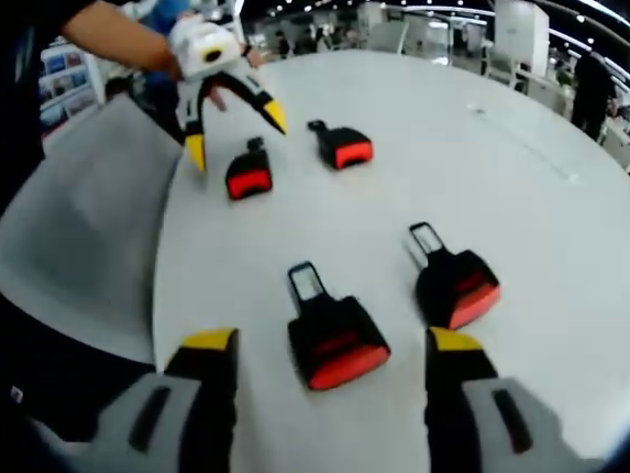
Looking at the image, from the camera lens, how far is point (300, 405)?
4.52 inches

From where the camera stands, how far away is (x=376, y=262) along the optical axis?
0.570 ft

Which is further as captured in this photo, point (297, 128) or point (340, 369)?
point (297, 128)

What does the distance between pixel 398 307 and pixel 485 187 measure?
181mm

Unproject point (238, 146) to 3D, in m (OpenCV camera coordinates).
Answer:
(-0.127, -0.148, 0.348)

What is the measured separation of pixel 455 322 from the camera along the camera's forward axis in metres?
0.112

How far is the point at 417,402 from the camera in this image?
0.104 meters

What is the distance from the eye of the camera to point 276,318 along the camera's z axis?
15.6 cm

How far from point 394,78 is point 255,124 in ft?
1.519

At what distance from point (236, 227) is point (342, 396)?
0.178 meters

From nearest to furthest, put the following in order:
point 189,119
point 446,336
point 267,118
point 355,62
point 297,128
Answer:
point 446,336 < point 189,119 < point 267,118 < point 297,128 < point 355,62

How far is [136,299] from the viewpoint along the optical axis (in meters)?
0.182

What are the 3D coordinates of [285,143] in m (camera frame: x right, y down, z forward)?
(-0.044, -0.138, 0.323)

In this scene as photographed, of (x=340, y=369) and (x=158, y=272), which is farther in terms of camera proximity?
(x=158, y=272)

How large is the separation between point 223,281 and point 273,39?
5894mm

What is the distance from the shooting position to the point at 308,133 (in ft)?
1.095

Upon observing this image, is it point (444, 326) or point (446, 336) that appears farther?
point (444, 326)

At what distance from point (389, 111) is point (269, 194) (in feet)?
0.926

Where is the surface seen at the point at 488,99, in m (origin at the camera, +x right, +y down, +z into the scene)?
(0.486, -0.380, 0.423)

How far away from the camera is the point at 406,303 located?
14.8cm

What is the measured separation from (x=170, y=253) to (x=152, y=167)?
0.208 m

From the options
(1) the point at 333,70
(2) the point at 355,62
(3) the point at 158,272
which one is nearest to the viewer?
(3) the point at 158,272

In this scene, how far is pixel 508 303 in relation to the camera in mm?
126
